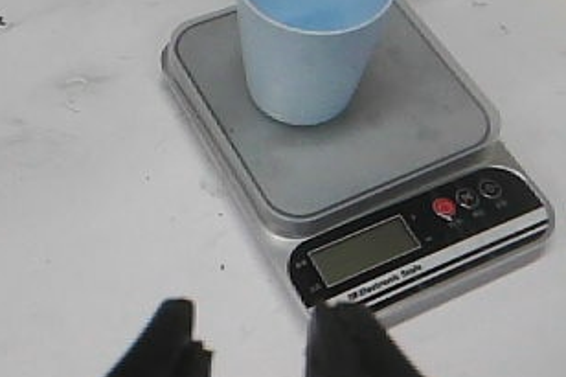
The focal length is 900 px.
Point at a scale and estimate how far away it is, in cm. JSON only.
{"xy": [392, 206], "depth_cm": 45.5}
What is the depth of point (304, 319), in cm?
43.9
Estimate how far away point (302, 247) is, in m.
0.44
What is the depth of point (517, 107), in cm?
53.0
